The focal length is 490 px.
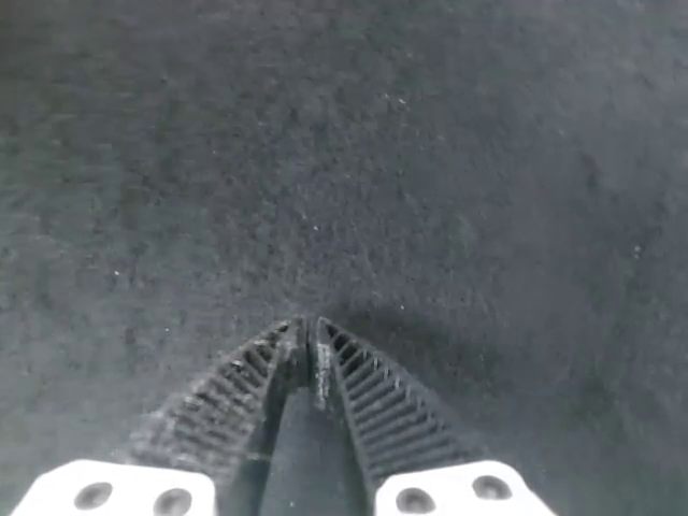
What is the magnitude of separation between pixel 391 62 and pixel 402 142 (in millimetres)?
25

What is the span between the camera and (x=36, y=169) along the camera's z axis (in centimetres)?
13.5

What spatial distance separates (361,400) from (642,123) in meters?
0.125

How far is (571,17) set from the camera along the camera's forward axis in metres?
0.154

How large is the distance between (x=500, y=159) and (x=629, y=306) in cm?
5.9

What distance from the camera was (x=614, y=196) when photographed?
0.489 feet

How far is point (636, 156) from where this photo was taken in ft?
0.494

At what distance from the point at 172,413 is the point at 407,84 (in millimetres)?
111

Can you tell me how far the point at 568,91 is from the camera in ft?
0.495

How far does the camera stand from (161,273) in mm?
137

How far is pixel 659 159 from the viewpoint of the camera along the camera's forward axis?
5.96 inches

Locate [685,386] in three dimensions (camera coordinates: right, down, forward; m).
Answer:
(0.105, 0.041, 0.148)

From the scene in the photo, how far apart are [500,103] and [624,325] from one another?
76mm

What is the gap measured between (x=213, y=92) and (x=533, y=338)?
0.389ft

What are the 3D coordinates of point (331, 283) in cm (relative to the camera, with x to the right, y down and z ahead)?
(-0.2, 0.9, 14.1)

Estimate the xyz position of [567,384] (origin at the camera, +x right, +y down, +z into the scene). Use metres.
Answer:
(0.068, 0.040, 0.146)

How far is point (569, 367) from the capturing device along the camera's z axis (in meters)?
0.146

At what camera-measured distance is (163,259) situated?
0.452 feet
